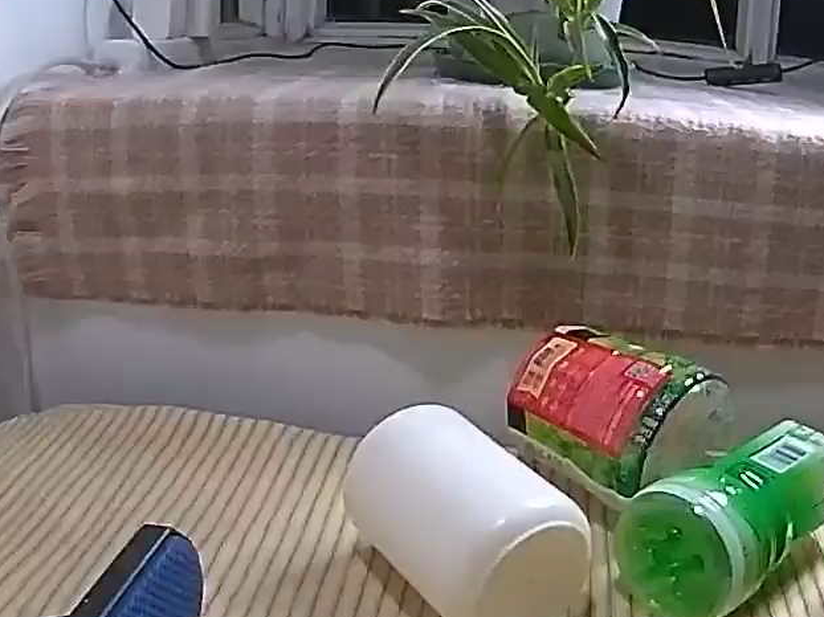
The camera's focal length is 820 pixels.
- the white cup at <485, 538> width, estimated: 6.8 cm
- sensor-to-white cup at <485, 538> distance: 29.4 cm
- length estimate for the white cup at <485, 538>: 11.5 cm
